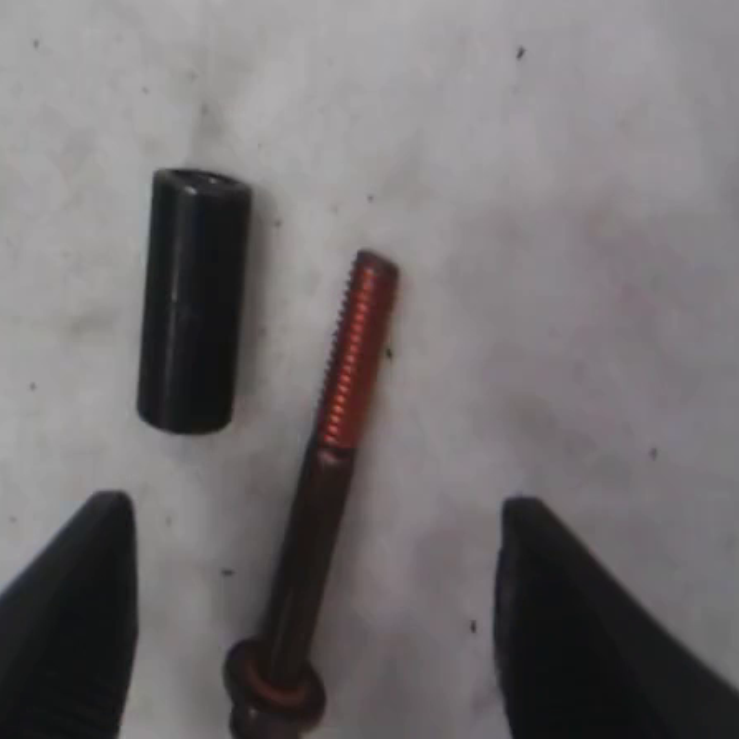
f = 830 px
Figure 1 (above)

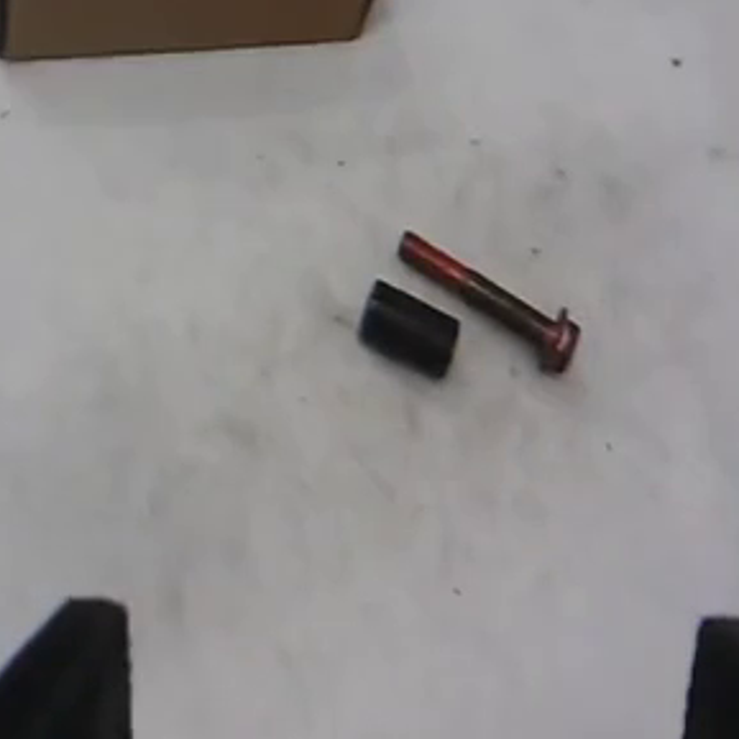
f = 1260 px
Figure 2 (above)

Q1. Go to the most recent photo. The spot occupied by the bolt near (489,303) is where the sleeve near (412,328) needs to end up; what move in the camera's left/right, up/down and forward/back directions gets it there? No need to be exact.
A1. Right: 23 millimetres / up: 8 millimetres / forward: 22 millimetres

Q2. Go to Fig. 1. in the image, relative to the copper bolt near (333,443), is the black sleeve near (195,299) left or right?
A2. Left

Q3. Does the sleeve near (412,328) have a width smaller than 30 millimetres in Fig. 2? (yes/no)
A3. Yes

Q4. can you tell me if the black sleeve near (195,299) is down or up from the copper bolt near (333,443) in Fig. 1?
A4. Up

